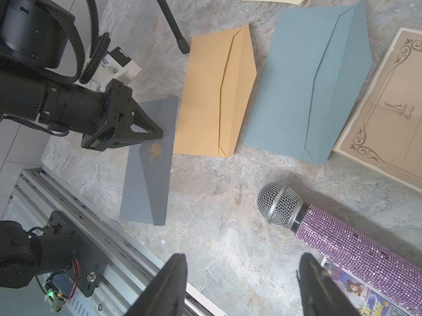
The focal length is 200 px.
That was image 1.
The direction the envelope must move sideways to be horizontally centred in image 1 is left.
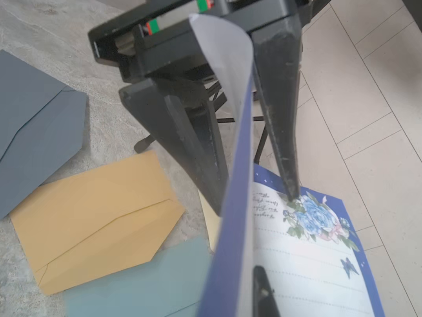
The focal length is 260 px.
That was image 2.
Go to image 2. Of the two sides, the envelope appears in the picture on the left.
